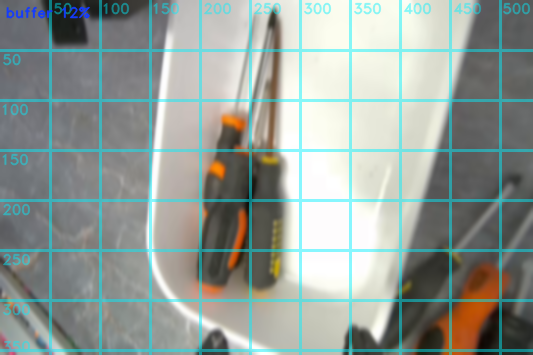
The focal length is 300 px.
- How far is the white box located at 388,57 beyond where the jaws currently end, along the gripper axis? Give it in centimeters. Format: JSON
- {"answer_cm": 15.5}
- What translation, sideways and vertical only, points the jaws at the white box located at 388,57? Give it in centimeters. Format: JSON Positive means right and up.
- {"right_cm": 6.8, "up_cm": 6.6}
